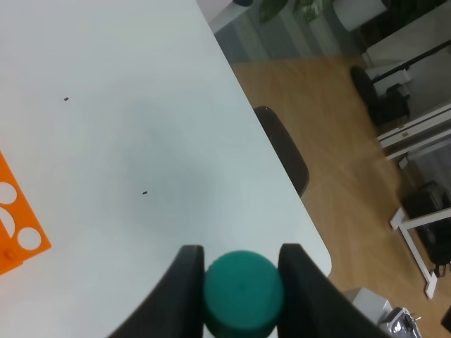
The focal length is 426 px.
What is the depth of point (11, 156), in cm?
35.9
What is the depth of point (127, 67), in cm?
49.7
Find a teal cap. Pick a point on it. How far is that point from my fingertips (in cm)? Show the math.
Where the fingertips would meet: pixel (241, 275), depth ≈ 12.4 cm
Teal cap: pixel (243, 290), depth ≈ 10.2 cm
Forward = object depth - fingertip depth = 10.2 - 12.4 = -2.2 cm
Right of the fingertips ≈ 0.0 cm
Down from the fingertips ≈ -0.2 cm
Total distance = √(forward² + right² + down²) = √((-2.2)² + 0.0² + (-0.2)²) = 2.2 cm
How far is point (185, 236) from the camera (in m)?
0.456
